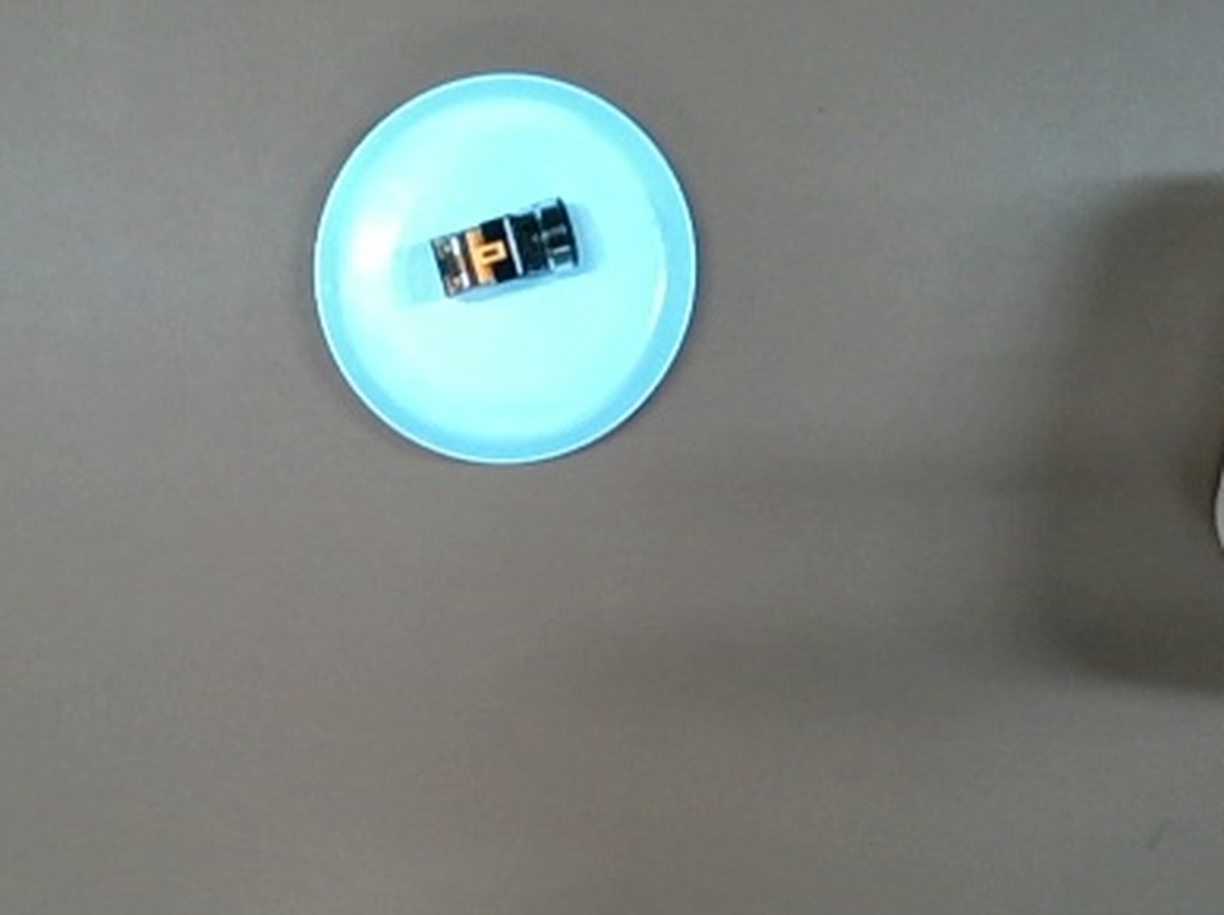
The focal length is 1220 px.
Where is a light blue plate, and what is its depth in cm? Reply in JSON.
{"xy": [520, 372], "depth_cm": 61.4}
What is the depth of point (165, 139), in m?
0.605
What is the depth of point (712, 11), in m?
0.583
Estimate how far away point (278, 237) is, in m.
0.612
